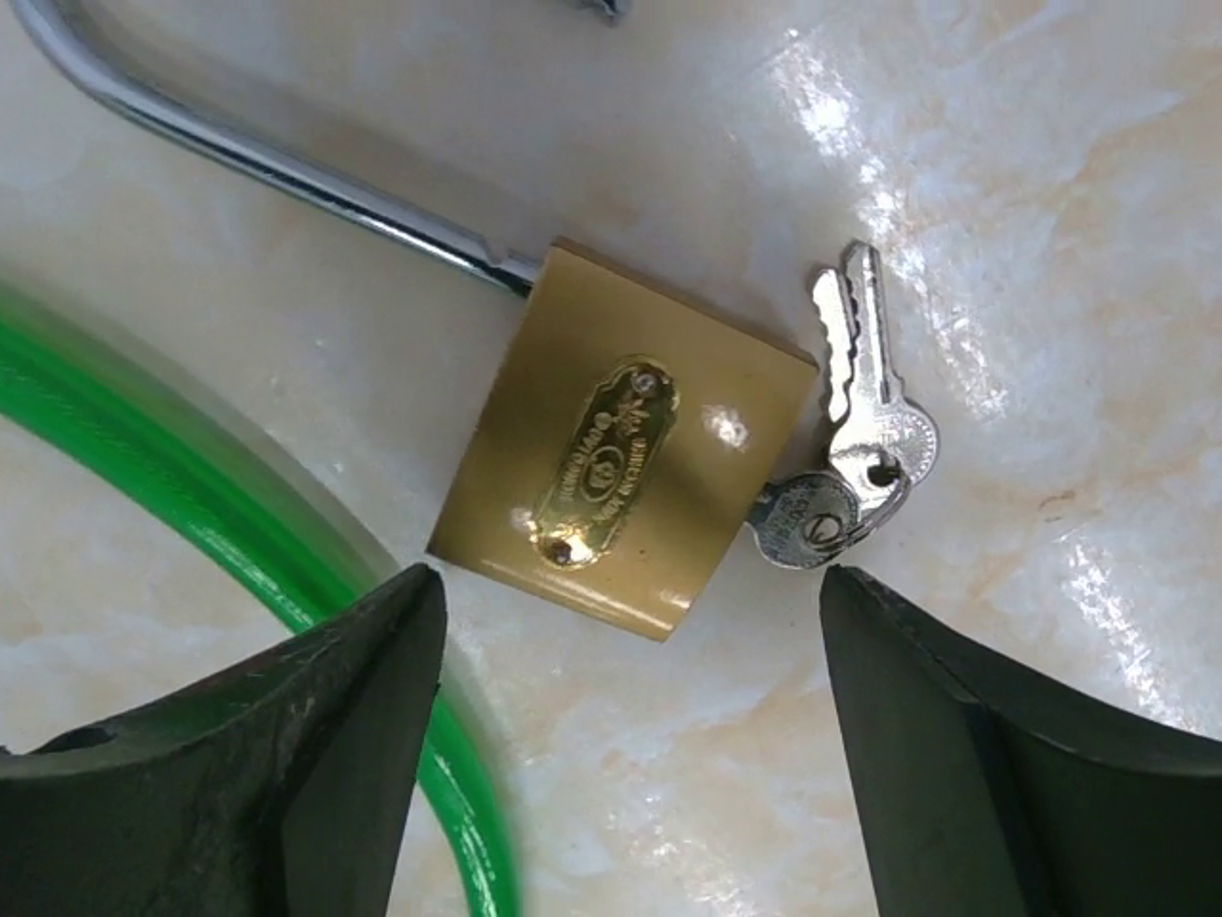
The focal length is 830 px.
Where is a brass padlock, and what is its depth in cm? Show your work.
Pixel: (646, 402)
Edge pixels: (491, 394), (746, 511)
Span in the image = √((746 − 491)² + (511 − 394)²) = 281 px
True span ≈ 4.6 cm
Depth = focal length × true span ÷ span in the image = 830 × 4.6 ÷ 281 = 13.6 cm
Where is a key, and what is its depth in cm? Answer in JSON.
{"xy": [883, 444], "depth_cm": 14.4}
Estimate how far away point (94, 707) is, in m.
0.172
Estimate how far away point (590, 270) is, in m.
0.121
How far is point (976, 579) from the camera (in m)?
0.160
